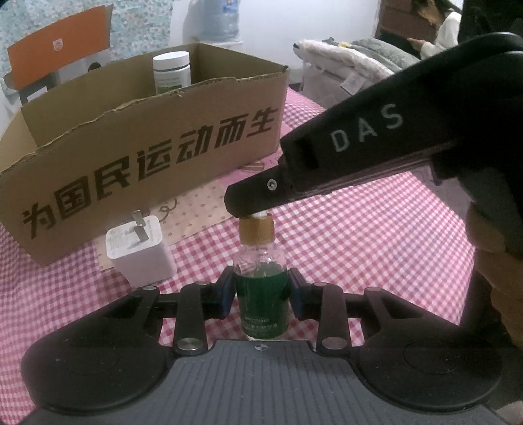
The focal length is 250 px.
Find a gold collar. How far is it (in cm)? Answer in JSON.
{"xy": [256, 230], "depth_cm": 12.3}
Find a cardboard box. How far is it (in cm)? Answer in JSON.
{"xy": [182, 154], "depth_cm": 20.1}
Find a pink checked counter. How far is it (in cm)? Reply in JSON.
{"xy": [359, 248], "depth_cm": 20.3}
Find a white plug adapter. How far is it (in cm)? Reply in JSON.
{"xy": [138, 249], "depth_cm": 13.9}
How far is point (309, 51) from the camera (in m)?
0.583
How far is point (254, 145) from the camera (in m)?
0.252
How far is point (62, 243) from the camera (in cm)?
16.4
